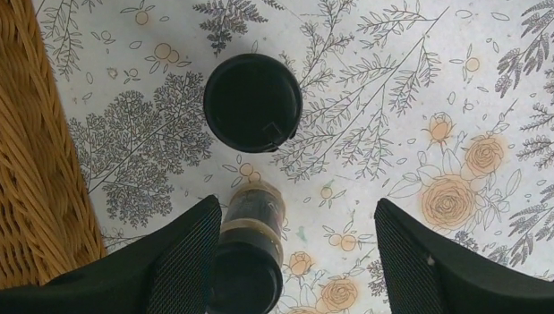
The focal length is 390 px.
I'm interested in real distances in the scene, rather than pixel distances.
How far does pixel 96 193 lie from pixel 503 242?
0.982ft

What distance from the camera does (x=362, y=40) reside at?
249 mm

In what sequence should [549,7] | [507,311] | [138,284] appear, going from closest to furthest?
[507,311] → [138,284] → [549,7]

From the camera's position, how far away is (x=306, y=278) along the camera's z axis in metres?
0.288

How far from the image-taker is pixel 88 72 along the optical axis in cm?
26.2

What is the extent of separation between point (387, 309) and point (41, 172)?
25.3 centimetres

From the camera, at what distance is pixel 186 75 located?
0.260 meters

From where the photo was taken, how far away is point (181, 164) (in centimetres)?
27.3

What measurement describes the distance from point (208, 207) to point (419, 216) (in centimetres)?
19.2

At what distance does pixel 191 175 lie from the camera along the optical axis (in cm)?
27.5

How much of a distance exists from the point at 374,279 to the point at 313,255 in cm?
5.0

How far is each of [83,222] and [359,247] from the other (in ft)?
0.630

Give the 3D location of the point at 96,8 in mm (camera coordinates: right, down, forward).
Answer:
(-116, -95, 253)

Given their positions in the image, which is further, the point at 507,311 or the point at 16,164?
the point at 16,164

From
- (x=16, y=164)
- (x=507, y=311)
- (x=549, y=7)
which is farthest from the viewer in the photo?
(x=549, y=7)

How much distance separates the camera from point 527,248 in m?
0.275

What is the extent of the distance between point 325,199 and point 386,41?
116 mm

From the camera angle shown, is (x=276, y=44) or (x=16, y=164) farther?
(x=276, y=44)

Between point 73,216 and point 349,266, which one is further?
point 349,266

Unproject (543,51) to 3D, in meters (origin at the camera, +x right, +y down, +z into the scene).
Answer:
(0.180, -0.071, 0.245)

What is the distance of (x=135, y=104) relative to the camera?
26.6cm

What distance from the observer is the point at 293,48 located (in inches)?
9.95

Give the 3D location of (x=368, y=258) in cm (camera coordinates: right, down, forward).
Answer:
(6.8, 7.5, 28.3)
